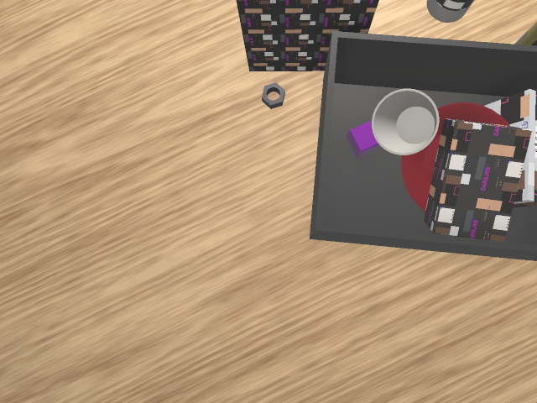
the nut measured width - 4.0 cm
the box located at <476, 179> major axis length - 16.1 cm
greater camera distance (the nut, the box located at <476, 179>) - the nut
